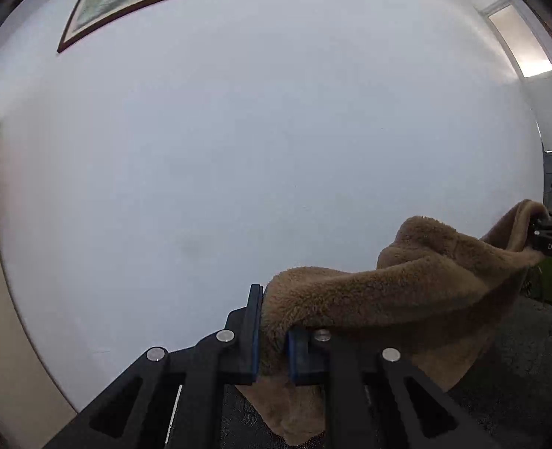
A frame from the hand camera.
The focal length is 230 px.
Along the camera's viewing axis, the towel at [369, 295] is 7.6 centimeters out.
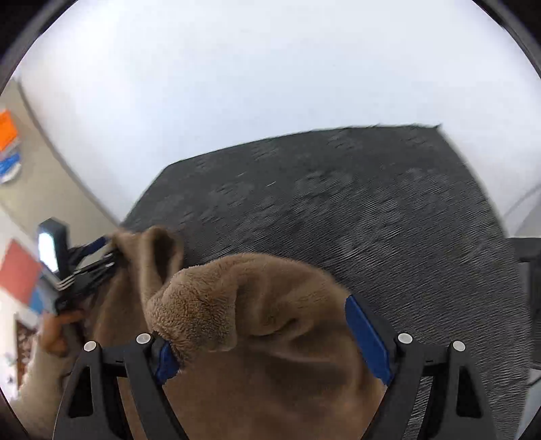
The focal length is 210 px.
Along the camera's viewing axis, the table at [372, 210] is 24.6 centimeters out.
